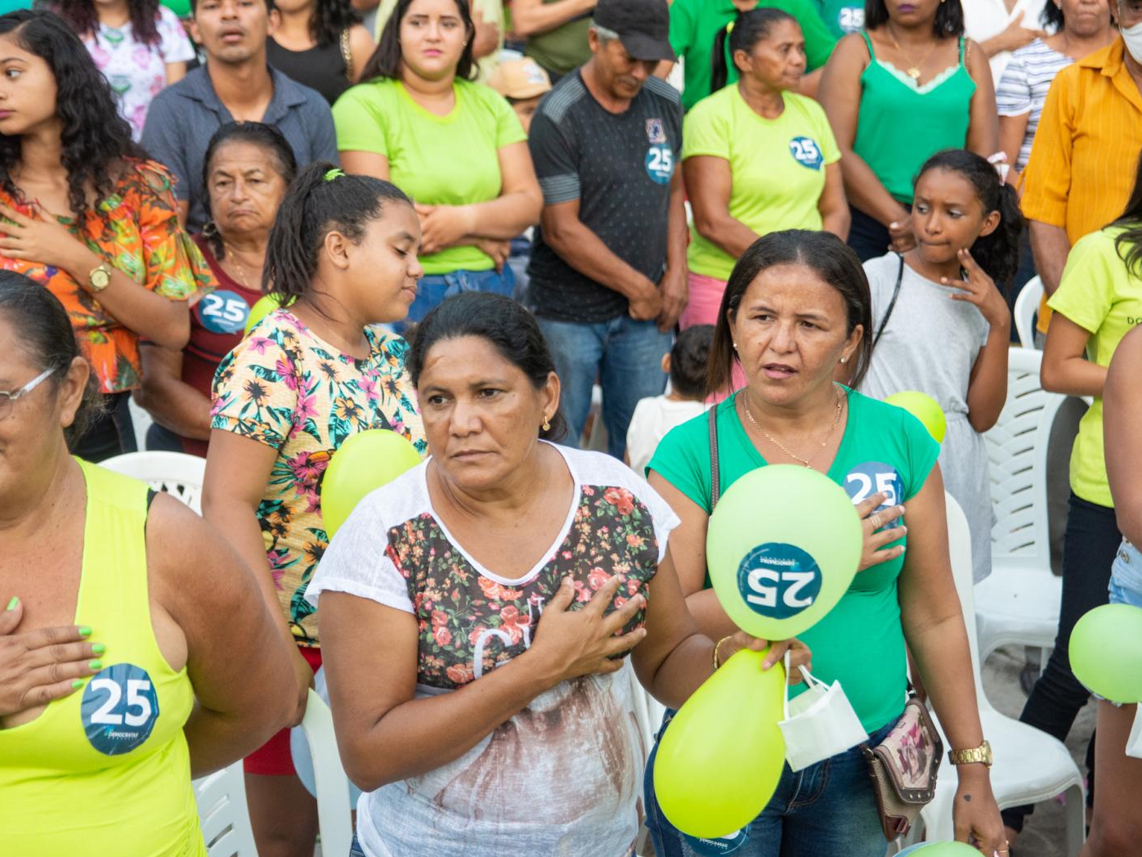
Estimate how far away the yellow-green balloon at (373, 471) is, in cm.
264.3
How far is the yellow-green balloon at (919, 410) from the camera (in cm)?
316.6
